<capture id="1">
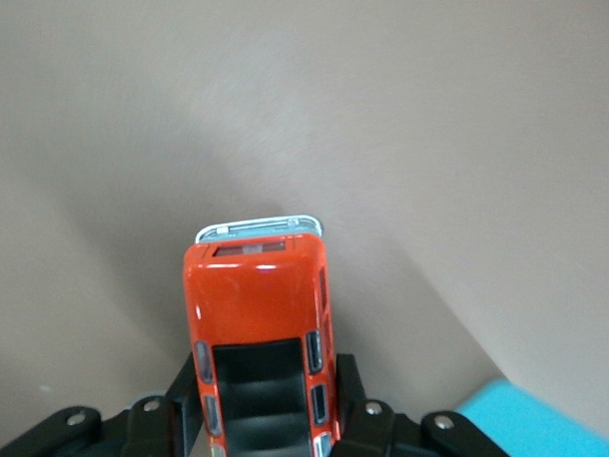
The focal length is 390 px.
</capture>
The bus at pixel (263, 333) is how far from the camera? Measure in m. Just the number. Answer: 0.118
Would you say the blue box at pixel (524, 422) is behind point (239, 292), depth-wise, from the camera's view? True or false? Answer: true
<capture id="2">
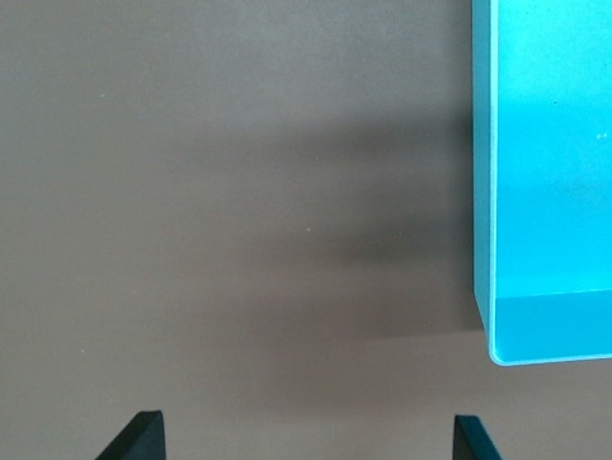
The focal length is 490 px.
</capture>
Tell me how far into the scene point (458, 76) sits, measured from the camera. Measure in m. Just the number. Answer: 0.413
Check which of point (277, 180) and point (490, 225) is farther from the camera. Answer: point (277, 180)
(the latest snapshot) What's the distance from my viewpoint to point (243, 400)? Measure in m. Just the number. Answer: 0.538
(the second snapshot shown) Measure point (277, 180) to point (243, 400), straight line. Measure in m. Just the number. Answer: 0.248
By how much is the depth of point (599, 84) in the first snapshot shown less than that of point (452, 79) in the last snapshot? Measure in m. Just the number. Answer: 0.190
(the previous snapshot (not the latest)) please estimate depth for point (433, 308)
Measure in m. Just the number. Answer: 0.225
